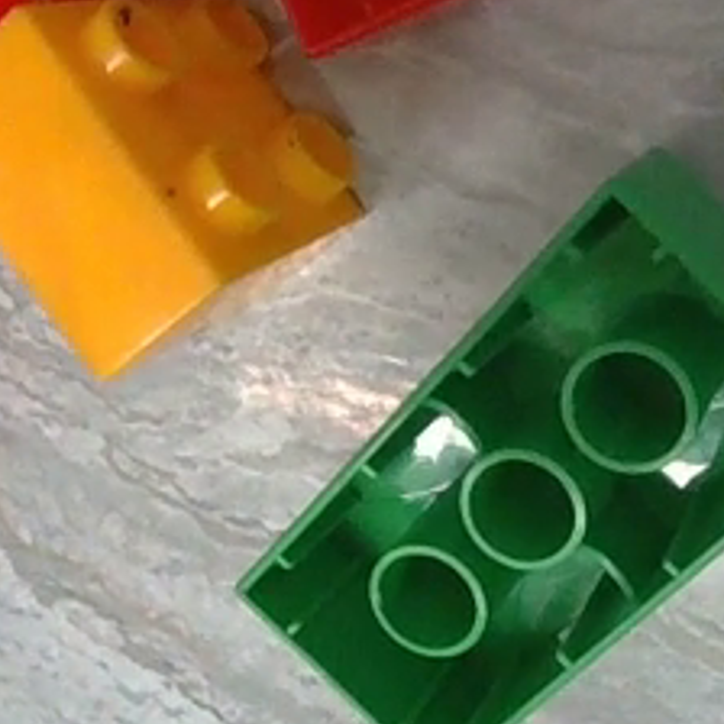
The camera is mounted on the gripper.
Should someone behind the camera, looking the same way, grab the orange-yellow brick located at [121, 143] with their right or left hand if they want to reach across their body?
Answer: right
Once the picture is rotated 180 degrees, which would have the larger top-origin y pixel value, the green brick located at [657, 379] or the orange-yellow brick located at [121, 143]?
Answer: the orange-yellow brick
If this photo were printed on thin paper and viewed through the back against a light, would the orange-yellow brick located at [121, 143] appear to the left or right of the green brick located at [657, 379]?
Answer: right
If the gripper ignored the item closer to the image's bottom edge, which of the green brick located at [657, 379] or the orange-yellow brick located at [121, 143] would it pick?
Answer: the orange-yellow brick
